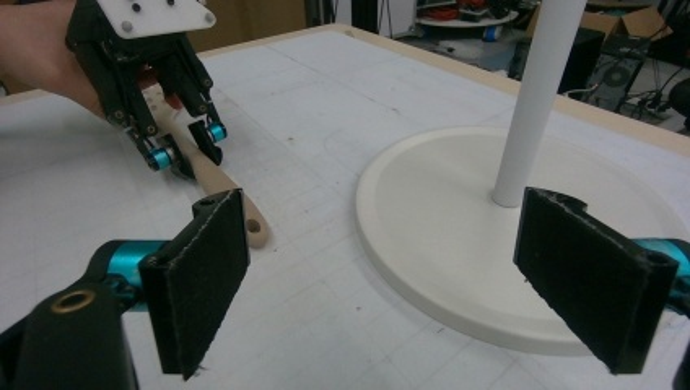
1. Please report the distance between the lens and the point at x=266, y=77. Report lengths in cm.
47.0
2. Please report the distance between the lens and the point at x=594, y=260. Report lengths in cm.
7.3
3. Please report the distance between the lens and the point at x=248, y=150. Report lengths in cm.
32.8
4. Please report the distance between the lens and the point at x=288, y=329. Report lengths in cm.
18.7
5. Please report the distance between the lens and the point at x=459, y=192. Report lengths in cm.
25.1
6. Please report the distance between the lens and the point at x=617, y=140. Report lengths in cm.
31.7
